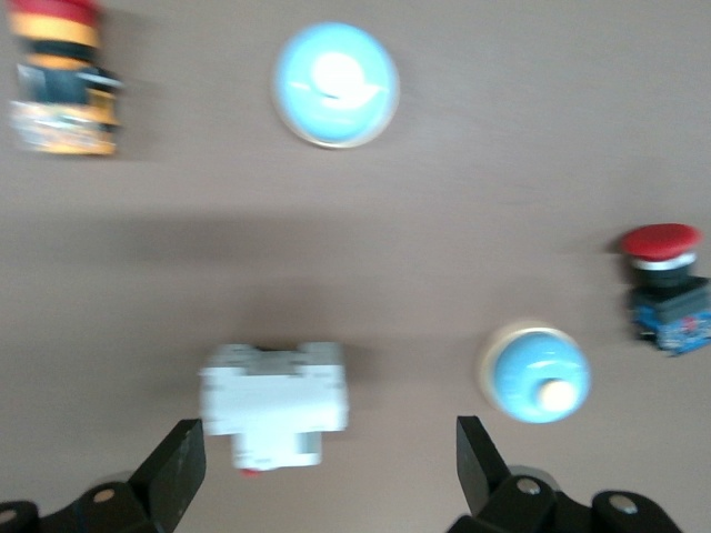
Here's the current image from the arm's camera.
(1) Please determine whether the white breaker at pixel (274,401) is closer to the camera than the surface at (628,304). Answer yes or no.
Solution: Yes
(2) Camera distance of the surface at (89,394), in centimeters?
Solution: About 27.6 cm
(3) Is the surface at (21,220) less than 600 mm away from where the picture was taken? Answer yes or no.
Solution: Yes
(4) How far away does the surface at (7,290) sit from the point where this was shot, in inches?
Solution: About 10.1 in
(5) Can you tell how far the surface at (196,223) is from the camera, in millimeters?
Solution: About 256 mm
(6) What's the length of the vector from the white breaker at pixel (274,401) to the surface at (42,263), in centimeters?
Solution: About 16.2 cm
